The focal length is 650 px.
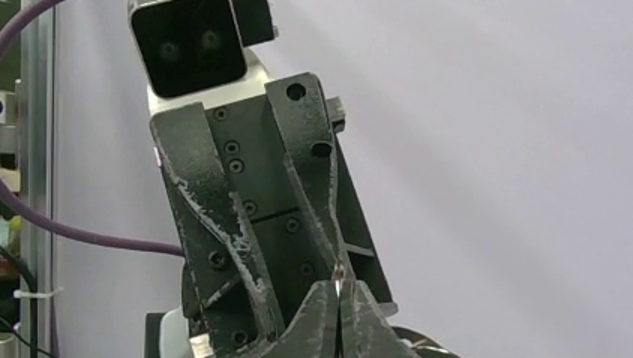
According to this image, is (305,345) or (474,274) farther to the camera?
(474,274)

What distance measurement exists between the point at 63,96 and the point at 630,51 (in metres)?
0.63

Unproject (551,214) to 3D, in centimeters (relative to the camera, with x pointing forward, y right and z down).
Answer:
(73.0, 27.0, 4.2)

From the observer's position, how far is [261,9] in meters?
0.29

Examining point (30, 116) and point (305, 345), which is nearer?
point (305, 345)

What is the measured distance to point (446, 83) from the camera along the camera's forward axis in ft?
2.37

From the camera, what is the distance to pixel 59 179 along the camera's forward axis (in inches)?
29.14

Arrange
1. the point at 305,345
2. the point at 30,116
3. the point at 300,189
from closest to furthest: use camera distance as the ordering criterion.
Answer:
the point at 305,345 < the point at 300,189 < the point at 30,116

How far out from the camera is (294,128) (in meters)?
0.25

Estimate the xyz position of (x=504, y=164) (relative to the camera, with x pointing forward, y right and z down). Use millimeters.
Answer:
(727, 214, -16)

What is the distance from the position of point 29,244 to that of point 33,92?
0.17m

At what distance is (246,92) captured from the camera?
0.938ft

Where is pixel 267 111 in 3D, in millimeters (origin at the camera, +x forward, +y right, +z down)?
(265, -19, -27)

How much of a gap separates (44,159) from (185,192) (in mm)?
540

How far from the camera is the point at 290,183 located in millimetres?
252

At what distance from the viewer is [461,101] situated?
723 mm

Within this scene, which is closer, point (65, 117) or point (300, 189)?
point (300, 189)

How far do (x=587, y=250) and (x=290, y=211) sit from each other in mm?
585

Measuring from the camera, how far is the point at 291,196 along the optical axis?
251 millimetres

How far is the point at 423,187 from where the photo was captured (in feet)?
2.41

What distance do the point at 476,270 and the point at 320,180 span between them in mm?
545

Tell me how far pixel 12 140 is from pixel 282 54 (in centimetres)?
30.1

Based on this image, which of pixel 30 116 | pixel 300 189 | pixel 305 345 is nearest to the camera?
pixel 305 345
